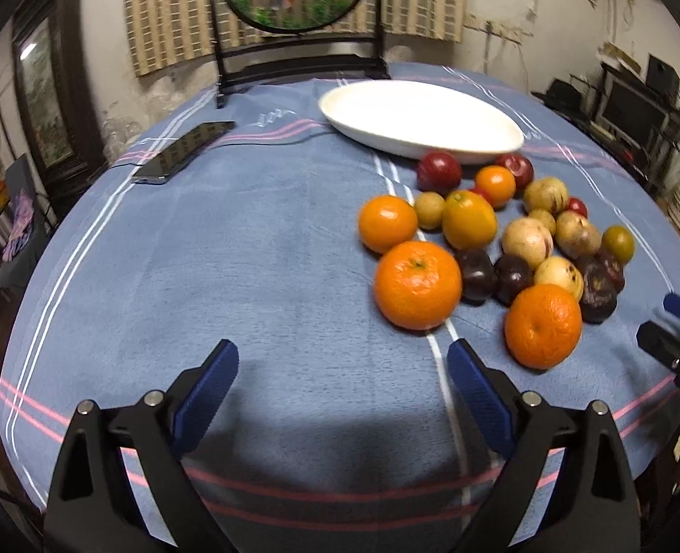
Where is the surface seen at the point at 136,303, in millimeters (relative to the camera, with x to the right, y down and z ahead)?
(-140, 20, 153)

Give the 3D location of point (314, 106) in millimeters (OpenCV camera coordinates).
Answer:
(-38, -249, 350)

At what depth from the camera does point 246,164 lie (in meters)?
0.252

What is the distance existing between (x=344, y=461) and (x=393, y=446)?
2.1 centimetres

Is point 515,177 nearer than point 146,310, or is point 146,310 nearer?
point 146,310

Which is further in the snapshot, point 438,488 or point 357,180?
point 357,180

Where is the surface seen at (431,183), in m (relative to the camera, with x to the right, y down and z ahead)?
(0.072, -0.072, 0.198)

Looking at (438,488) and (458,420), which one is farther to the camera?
(458,420)

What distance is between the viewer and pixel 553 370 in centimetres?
11.4

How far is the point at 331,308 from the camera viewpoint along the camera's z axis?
0.487 ft

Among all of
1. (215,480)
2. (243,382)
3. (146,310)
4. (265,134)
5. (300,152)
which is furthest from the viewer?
(265,134)

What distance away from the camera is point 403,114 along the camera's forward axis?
1.061 ft

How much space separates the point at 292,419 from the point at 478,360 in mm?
81

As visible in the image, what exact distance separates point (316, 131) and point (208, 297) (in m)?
0.220

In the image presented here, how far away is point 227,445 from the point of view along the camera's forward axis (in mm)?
100

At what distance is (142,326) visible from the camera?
0.141 m

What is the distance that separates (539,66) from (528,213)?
148.1cm

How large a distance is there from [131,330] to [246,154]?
0.214 metres

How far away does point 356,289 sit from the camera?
15.6 cm

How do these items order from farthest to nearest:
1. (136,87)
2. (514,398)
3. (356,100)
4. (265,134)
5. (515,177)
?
(136,87), (356,100), (265,134), (515,177), (514,398)

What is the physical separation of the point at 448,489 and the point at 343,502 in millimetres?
42

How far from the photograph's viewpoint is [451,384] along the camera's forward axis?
11.6cm

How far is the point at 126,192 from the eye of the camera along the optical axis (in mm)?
242
